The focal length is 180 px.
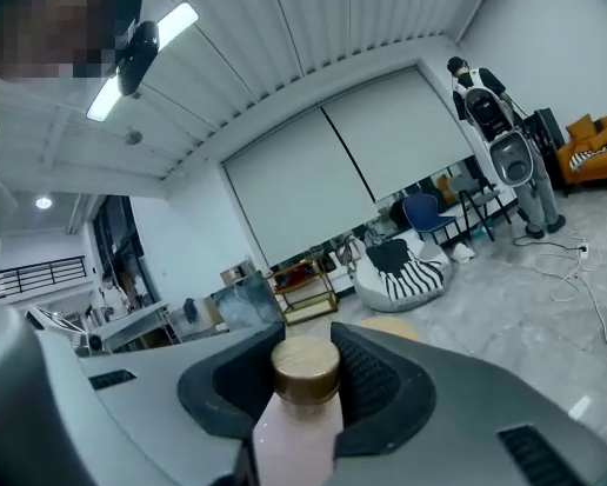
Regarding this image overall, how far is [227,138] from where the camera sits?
2251 millimetres

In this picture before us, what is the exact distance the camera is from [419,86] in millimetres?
1807

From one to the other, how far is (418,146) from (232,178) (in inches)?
109.89

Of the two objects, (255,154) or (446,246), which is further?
(255,154)

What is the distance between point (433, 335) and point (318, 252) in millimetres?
1726

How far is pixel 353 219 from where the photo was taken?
2291 millimetres

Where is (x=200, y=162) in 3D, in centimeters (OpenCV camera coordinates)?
(-162.9, -124.7, 242.0)

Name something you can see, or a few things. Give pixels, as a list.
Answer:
- pale pink container [295,452]
- round wooden lid [306,372]

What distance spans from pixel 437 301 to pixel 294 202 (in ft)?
6.606

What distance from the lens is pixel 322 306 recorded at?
6.661ft

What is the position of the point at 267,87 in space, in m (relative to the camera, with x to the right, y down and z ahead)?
(-0.494, -2.070, 1.875)

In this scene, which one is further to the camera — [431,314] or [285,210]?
[285,210]

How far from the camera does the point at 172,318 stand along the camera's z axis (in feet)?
8.339

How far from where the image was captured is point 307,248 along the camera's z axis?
2470mm

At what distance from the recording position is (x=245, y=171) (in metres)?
2.543

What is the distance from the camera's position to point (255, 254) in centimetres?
249.3

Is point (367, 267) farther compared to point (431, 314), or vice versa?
point (367, 267)

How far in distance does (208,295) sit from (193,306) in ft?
0.984
